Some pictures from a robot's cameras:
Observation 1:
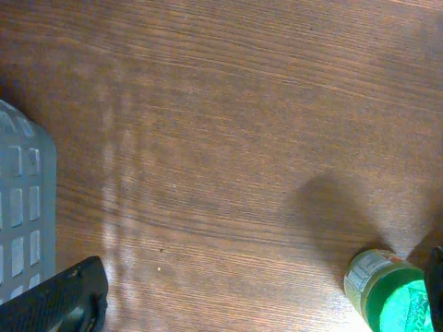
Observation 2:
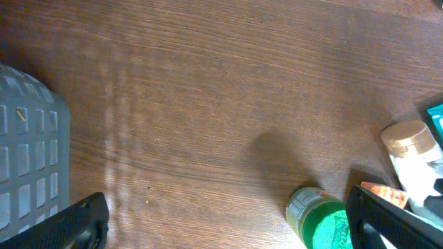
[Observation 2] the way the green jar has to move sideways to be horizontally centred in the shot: left.
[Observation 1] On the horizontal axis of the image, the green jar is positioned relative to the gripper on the right.
